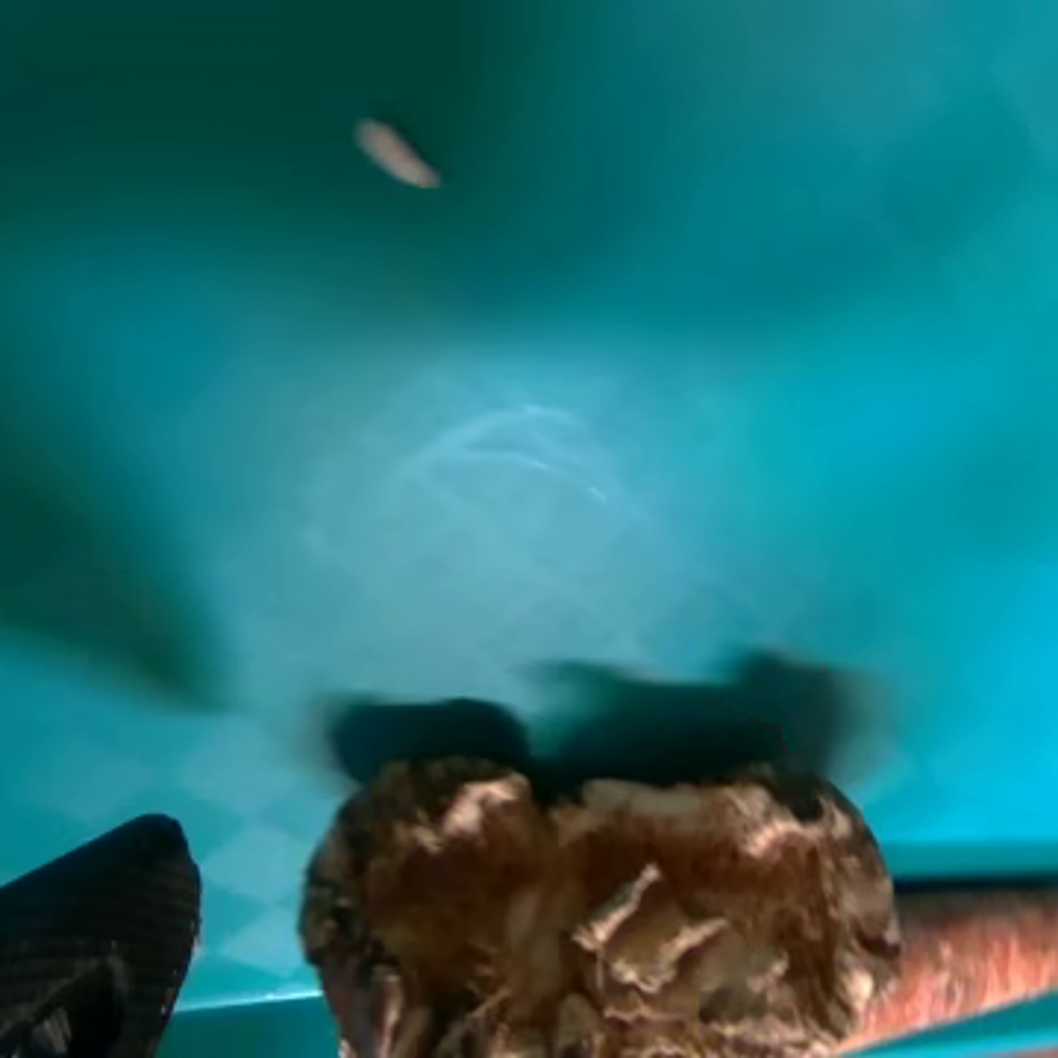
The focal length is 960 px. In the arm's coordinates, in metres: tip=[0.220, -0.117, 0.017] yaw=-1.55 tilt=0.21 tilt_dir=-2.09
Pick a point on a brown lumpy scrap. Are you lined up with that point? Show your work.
Brown lumpy scrap: at (636, 921)
Where the gripper would land: (612, 699)
Gap right in the image ≈ 0.000 m
Gap up in the image ≈ -0.014 m
Image right, in the arm's axes = (cos(yaw), sin(yaw)) = (cos(-1.55), sin(-1.55)) = (0.021, -1.000)
Image up, in the arm's axes = (-sin(yaw), cos(yaw)) = (1.000, 0.021)
Move = gap right · image right + gap up · image up = 0.000 · (0.021, -1.000) + (-0.014) · (1.000, 0.021) = (-0.014, 0.000) m
Target = tip + move = (0.220, -0.117) + (-0.014, 0.000) = (0.206, -0.117) m
Length of the move = √((-0.014)² + 0.000²) = 0.014 m
Lined up (within 0.02 m)? 0.014 < 0.02, so yes
